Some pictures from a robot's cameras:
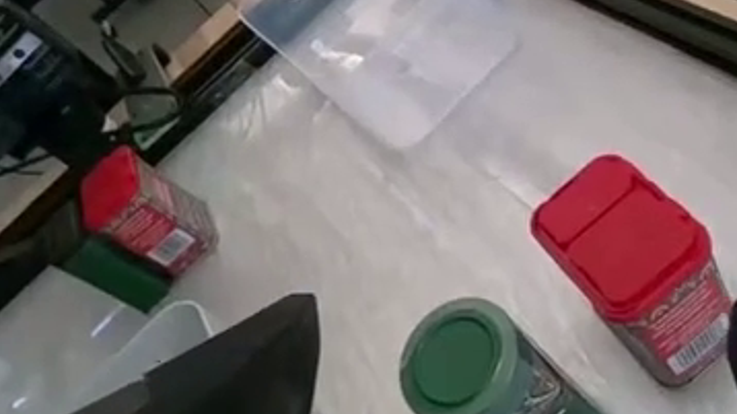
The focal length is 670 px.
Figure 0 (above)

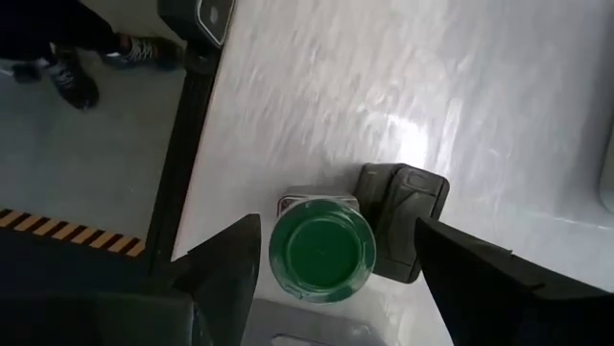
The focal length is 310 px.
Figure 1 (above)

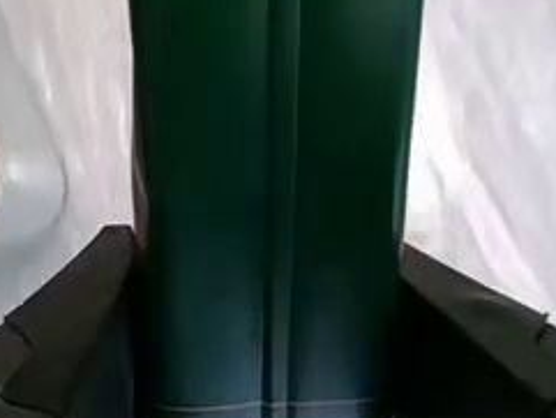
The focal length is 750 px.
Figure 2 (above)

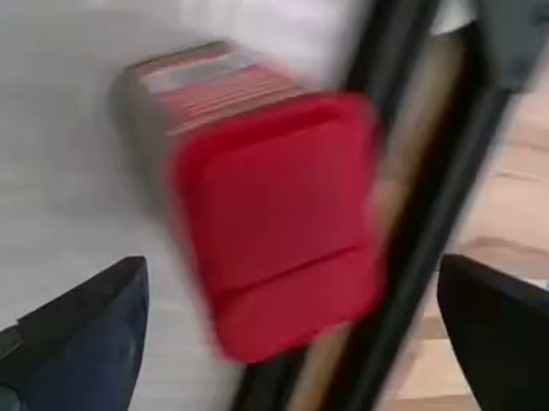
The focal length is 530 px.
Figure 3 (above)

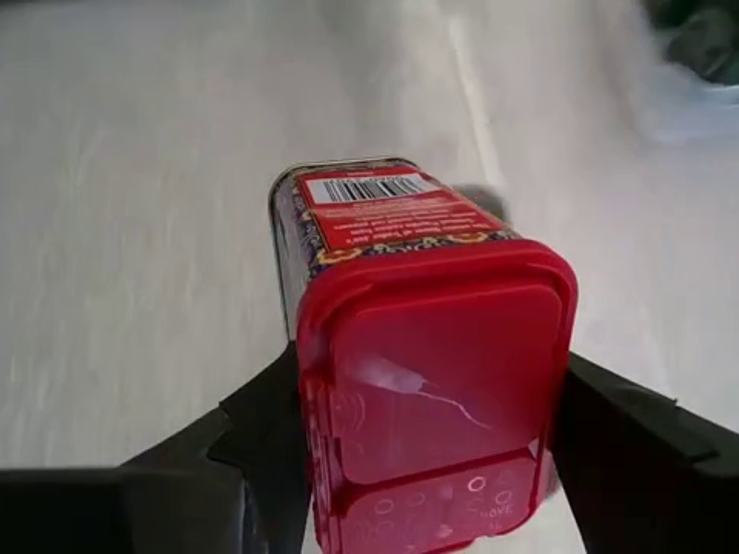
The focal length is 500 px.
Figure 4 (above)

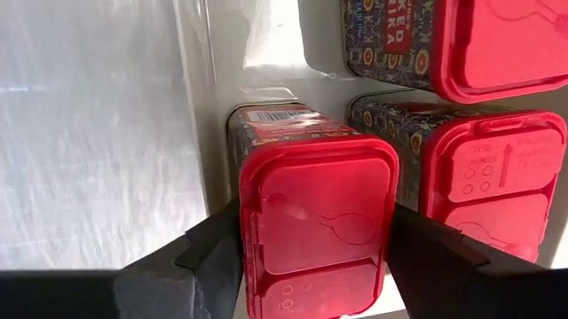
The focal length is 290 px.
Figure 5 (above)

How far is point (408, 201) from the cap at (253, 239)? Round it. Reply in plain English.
About 6cm apart.

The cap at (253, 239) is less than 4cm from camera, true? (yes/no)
No

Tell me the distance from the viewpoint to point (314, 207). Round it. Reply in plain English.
8cm or so.

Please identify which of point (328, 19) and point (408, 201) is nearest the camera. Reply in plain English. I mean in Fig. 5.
It's point (408, 201).

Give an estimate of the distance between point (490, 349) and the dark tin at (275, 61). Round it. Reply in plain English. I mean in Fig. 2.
About 3cm.

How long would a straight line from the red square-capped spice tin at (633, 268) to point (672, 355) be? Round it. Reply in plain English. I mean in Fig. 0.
Approximately 5cm.

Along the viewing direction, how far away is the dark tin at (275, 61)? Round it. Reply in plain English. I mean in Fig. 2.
Looks like 8cm.

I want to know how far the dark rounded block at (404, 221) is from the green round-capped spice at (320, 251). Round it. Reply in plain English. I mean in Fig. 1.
Just about 6cm.

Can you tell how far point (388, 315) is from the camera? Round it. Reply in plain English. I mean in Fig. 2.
That's 9cm.

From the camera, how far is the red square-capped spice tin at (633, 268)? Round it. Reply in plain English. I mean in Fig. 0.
About 23cm.

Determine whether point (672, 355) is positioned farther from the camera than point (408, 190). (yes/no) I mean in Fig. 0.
No

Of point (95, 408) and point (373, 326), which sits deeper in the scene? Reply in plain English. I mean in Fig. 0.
It's point (373, 326).

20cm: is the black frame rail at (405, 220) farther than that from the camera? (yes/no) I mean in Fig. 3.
Yes

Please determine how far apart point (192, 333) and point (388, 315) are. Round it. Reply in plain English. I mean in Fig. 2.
Around 2cm.

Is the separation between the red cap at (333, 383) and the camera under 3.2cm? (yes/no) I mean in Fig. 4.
No

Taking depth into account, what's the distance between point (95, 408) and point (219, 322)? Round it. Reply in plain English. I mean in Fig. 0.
43cm

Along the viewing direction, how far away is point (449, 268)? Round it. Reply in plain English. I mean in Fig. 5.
7cm, roughly.

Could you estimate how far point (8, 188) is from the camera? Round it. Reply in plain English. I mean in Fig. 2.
Point (8, 188) sits about 21cm away.

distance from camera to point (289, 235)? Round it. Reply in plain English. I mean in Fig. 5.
Approximately 8cm.

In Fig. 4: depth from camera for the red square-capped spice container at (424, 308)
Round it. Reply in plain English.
About 8cm.

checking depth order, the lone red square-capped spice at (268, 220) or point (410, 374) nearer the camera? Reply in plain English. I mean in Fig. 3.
The lone red square-capped spice at (268, 220), by the look of it.

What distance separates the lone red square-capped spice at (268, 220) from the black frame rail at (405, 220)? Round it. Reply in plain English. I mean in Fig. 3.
~15cm

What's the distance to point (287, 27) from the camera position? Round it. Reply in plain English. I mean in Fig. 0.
62cm, roughly.

